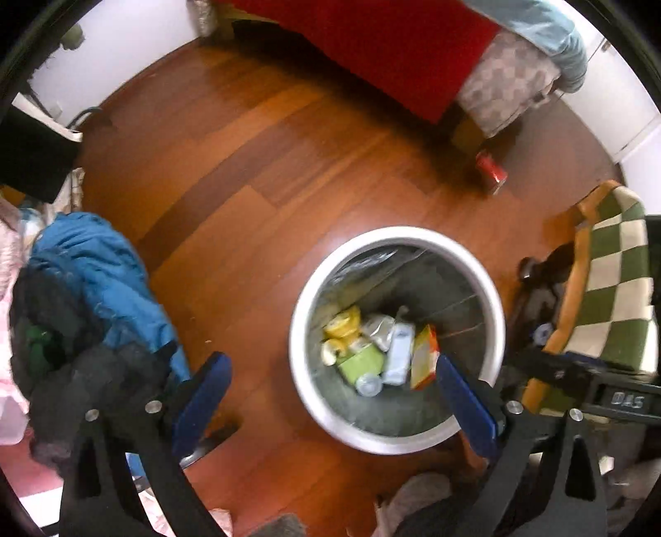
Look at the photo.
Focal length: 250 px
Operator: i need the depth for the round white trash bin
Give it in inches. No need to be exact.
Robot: 10 inches.
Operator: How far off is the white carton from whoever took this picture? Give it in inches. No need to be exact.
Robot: 15 inches.
